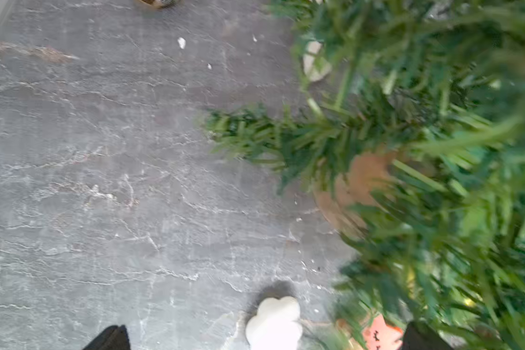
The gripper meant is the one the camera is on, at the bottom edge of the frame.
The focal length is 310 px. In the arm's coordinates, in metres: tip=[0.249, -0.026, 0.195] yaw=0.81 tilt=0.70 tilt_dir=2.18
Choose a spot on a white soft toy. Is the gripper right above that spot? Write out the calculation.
White soft toy: at (274, 327)
Where the gripper would land: (231, 278)
Error right in the image ≈ 0.037 m
Error up in the image ≈ -0.036 m
Image right, in the arm's axes = (cos(yaw), sin(yaw)) = (cos(0.81), sin(0.81)) = (0.689, 0.724)
Image up, in the arm's axes = (-sin(yaw), cos(yaw)) = (-0.724, 0.689)
Move = error right · image right + error up · image up = 0.037 · (0.689, 0.724) + (-0.036) · (-0.724, 0.689) = (0.052, 0.002) m
Goal = tip + move = (0.249, -0.026) + (0.052, 0.002) = (0.301, -0.024) m
Length of the move = √(0.052² + 0.002²) = 0.052 m
Lined up (within 0.02 m)? 0.052 ≥ 0.02, so no
